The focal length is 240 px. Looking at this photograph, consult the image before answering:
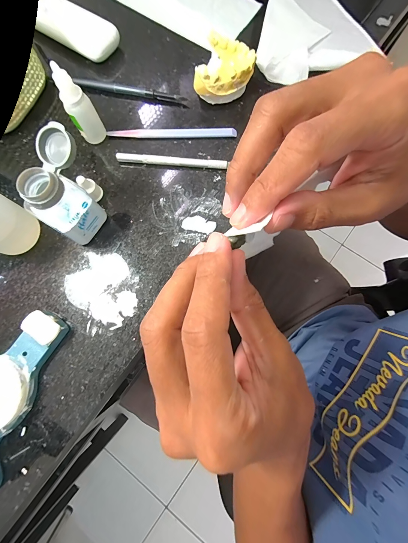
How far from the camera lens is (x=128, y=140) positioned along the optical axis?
0.26 m

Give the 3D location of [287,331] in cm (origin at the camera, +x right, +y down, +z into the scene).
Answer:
(15.8, 11.5, 44.8)

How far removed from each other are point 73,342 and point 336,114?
24.4 cm

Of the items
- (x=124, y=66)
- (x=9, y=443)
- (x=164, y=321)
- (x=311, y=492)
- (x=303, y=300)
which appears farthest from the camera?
(x=303, y=300)

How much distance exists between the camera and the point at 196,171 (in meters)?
0.25

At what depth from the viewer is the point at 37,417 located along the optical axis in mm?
201

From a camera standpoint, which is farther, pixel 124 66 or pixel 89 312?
pixel 124 66

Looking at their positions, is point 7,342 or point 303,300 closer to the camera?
point 7,342

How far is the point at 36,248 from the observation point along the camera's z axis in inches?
9.16

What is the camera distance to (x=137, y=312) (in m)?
0.22

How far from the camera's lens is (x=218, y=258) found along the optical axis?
0.323ft

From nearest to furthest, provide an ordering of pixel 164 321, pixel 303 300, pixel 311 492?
pixel 164 321
pixel 311 492
pixel 303 300

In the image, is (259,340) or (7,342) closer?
(259,340)

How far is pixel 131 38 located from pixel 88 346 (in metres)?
0.36

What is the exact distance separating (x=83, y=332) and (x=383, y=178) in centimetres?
24.4

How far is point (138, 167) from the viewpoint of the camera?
25.0 centimetres

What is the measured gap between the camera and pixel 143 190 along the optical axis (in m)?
0.24

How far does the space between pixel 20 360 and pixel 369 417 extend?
0.32 m

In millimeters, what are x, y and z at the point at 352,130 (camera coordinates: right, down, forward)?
(58, -56, 92)

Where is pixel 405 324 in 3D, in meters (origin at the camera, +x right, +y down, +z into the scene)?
(0.222, 0.059, 0.259)

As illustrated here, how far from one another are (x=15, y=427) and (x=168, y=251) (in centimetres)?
19.7

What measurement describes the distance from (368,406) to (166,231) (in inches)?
10.46

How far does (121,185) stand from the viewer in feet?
0.81
